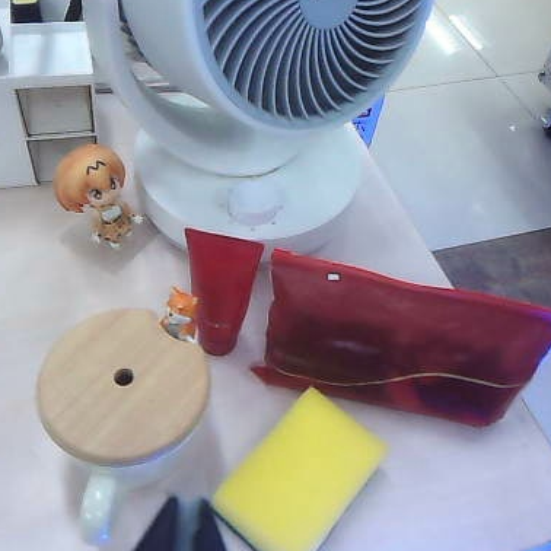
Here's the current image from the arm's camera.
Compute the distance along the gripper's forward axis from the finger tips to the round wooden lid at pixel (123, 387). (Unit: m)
0.242 metres.

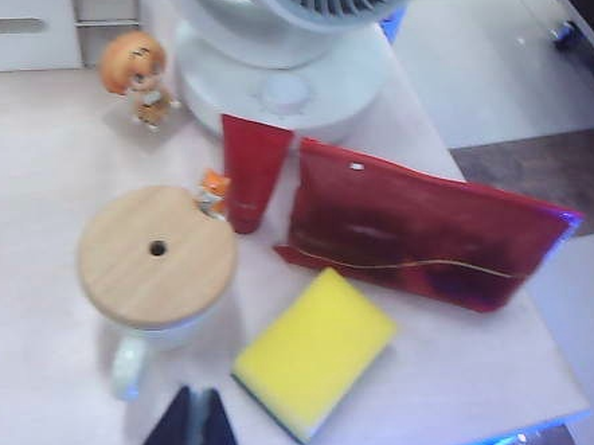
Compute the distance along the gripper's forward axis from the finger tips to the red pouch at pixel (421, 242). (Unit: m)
0.306 metres.

